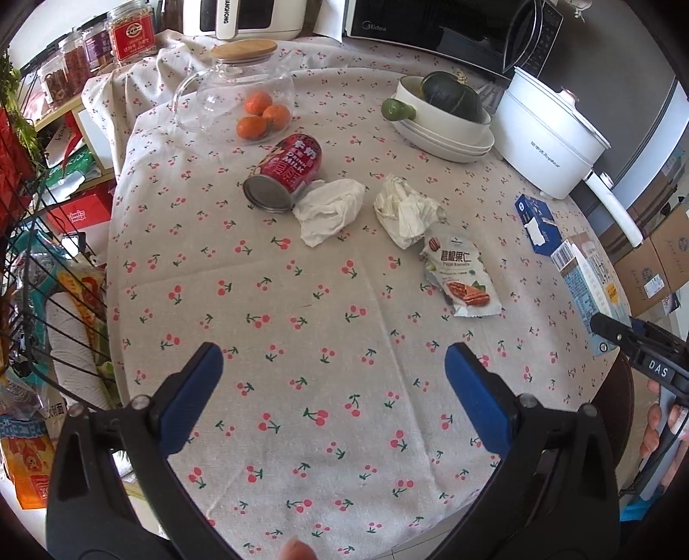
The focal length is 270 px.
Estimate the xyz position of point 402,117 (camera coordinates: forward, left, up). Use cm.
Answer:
(28.4, -8.7, 19.2)

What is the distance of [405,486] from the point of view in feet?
0.479

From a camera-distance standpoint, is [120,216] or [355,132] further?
[355,132]

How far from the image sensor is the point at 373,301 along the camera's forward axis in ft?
0.724

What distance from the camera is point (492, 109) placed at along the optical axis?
464 millimetres

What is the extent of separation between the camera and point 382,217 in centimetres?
24.6

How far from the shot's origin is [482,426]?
67mm

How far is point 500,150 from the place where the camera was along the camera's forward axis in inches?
14.62

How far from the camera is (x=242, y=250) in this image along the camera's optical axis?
0.227 m

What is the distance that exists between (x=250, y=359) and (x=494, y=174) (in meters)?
0.422

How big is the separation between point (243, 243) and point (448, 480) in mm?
273

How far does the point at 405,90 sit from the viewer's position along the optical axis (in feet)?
0.937

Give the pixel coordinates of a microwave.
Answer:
(430, 26)

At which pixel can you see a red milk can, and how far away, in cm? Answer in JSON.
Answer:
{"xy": [286, 172], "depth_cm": 21.9}

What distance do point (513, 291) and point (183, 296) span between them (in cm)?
32.9

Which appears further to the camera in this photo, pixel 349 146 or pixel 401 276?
pixel 349 146

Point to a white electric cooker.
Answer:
(550, 129)

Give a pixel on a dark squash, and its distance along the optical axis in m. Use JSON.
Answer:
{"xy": [454, 97], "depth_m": 0.277}

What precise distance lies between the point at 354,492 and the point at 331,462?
0.105ft

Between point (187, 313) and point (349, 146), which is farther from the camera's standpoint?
point (349, 146)

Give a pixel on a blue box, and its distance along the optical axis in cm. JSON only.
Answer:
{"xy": [536, 222], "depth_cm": 27.2}

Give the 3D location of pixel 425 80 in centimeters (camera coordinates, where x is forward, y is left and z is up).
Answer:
(29.6, -13.5, 27.8)

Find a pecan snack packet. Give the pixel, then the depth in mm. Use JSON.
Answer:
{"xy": [460, 275], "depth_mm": 238}
